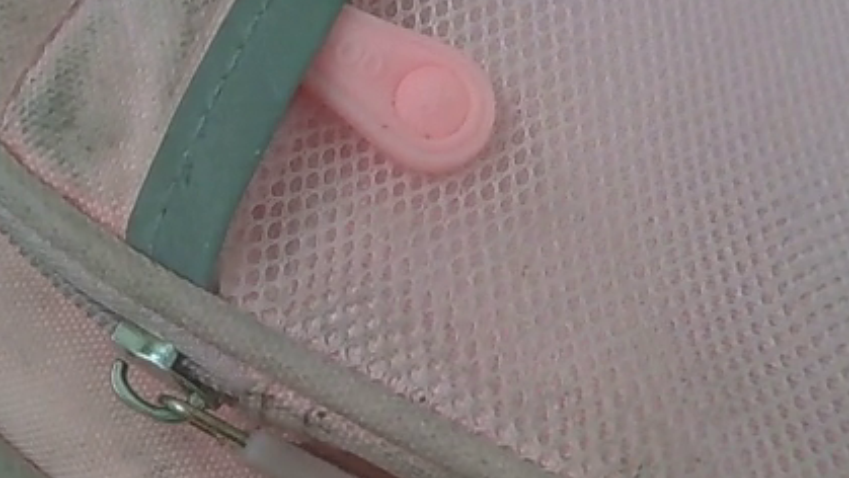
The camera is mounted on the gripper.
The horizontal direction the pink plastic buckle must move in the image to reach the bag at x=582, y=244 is right.
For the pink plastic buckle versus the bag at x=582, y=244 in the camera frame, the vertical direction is up.
